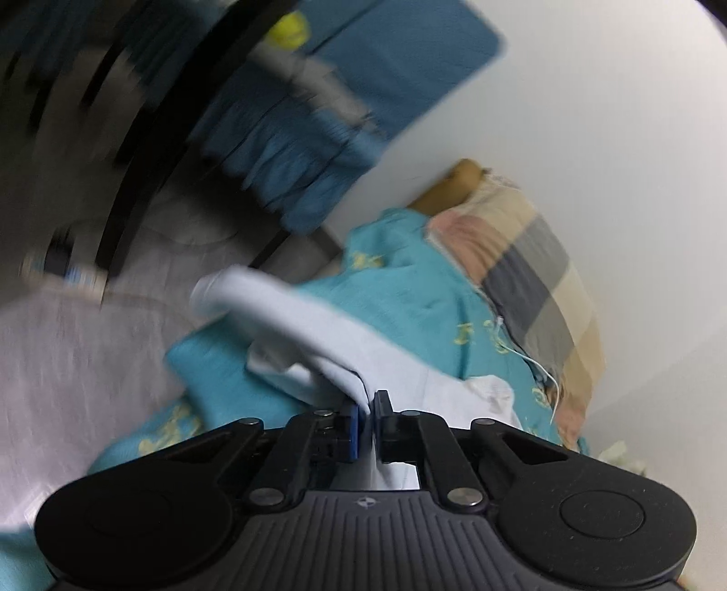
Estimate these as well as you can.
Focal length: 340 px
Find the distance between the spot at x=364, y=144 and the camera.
0.625 m
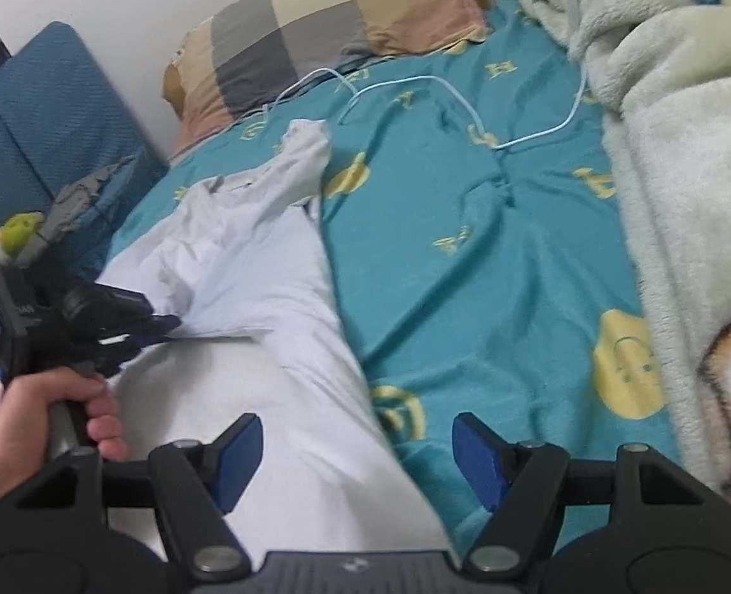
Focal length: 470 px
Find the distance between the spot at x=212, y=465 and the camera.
0.094 m
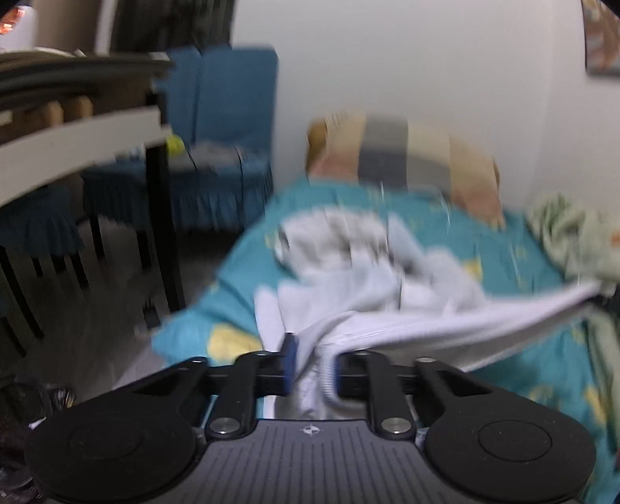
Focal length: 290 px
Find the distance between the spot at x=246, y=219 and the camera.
1.043 m
